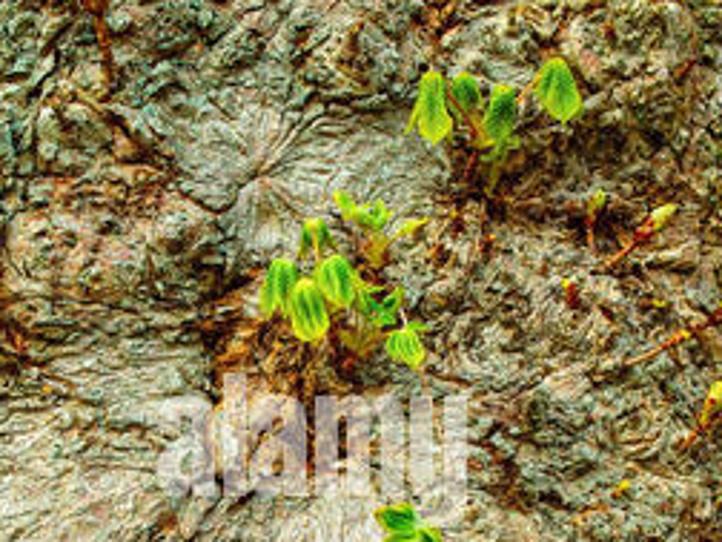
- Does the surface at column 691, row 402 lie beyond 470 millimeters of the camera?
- Yes.
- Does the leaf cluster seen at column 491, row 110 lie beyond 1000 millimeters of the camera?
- No.
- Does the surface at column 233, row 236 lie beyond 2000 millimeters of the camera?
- No.
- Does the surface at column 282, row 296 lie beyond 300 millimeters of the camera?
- Yes.
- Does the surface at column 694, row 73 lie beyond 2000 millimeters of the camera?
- No.
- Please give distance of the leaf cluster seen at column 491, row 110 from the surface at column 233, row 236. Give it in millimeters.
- Roughly 155 millimeters in a straight line.
